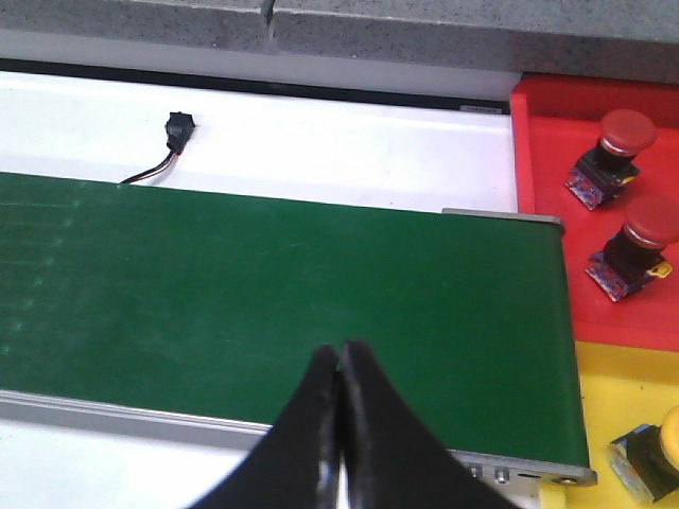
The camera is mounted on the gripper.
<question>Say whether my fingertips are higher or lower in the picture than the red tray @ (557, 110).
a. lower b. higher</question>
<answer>a</answer>
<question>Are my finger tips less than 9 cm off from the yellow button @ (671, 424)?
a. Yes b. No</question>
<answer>b</answer>
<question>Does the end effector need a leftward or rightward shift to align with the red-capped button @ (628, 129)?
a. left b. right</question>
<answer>b</answer>
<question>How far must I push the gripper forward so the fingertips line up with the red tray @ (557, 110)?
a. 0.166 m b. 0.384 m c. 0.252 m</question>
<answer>b</answer>
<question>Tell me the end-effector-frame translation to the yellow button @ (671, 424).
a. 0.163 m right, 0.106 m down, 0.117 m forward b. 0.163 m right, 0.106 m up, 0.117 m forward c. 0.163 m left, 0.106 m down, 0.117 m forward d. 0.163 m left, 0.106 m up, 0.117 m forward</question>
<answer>a</answer>
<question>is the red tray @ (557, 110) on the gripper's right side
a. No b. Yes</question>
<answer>b</answer>
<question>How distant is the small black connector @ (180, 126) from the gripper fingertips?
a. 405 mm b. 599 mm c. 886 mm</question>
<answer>a</answer>
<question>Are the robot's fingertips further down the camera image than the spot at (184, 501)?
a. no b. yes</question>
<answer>a</answer>
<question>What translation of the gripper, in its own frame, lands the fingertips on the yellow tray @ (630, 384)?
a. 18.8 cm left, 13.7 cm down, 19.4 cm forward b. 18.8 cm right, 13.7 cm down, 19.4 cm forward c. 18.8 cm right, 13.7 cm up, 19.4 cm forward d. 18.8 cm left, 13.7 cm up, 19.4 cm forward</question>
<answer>b</answer>
